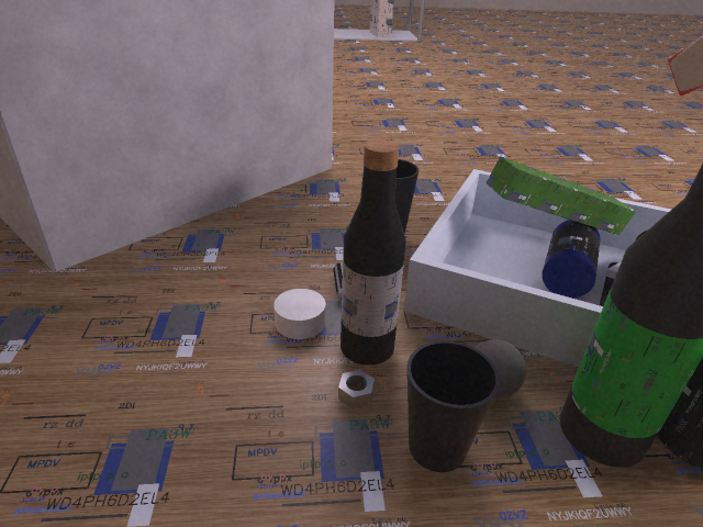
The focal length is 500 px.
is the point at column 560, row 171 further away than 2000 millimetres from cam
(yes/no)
no
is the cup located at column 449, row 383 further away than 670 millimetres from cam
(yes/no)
no
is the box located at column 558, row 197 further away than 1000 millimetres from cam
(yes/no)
no
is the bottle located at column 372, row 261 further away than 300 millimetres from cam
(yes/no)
yes
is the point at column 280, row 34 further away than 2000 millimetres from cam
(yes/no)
no
